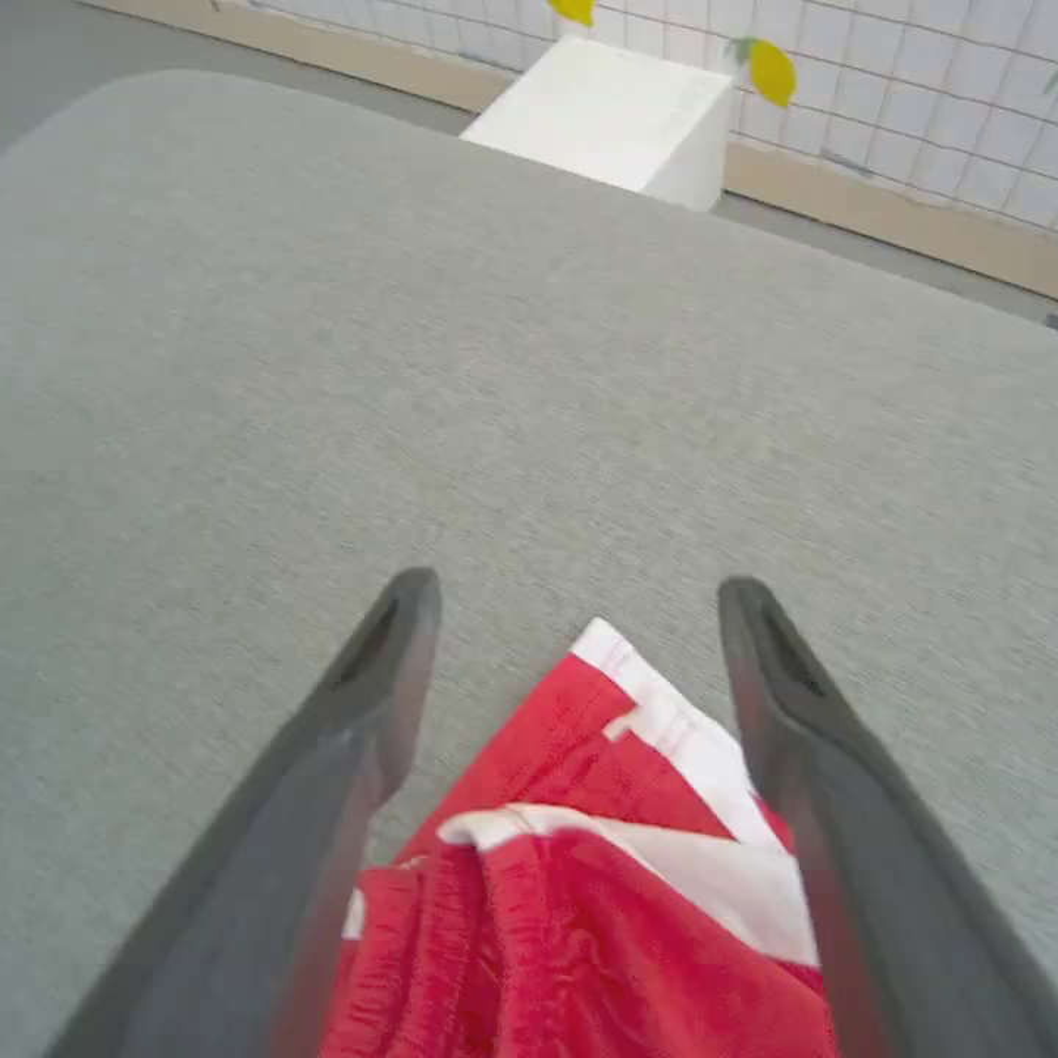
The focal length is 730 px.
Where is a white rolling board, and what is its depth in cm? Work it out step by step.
Position in the image: (614, 115)
Edges: (514, 83), (725, 146)
Apparent size = √((725 − 514)² + (146 − 83)²) = 220 px
Actual size ≈ 24.7 cm
Depth = focal length × actual size ÷ apparent size = 730 × 24.7 ÷ 220 = 82.0 cm
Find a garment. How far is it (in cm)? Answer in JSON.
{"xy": [582, 923], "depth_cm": 19.4}
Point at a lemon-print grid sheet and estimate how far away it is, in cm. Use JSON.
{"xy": [927, 112], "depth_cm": 69.9}
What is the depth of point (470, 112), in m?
1.02
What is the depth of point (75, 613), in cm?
28.0
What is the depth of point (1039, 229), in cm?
72.5
